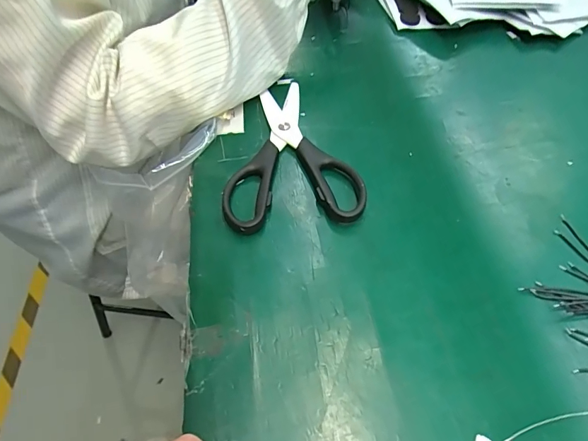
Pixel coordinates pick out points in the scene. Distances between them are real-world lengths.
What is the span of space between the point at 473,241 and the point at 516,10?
1.071 feet

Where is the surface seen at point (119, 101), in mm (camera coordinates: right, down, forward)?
(-147, -100, 332)

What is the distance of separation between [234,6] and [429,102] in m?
0.205

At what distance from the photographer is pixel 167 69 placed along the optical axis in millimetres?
337

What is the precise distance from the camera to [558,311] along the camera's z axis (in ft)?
0.848

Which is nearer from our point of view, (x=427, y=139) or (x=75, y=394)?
(x=427, y=139)

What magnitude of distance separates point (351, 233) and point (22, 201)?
44.5 centimetres

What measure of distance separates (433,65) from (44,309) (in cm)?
125.8

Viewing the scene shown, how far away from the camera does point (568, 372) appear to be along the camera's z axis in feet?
0.776

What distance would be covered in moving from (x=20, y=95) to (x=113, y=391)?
121.4cm

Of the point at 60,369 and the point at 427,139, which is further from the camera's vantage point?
the point at 60,369

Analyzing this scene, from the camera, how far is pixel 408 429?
219 mm

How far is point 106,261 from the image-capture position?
1.946 ft

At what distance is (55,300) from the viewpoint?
1.197 m

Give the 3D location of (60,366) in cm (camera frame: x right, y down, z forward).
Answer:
(-73.4, 45.8, 123.9)

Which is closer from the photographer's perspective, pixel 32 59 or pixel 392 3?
pixel 32 59

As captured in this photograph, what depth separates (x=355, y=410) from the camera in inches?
8.90

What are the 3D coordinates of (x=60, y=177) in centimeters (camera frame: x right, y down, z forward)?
(-30.8, -5.7, 52.0)

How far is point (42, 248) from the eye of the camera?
581 mm

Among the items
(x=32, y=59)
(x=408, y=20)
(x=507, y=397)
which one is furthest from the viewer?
(x=408, y=20)

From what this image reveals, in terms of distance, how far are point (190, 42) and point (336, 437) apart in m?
0.313

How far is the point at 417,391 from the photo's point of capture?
0.232 metres

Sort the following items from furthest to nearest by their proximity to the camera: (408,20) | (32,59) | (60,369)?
(60,369)
(408,20)
(32,59)
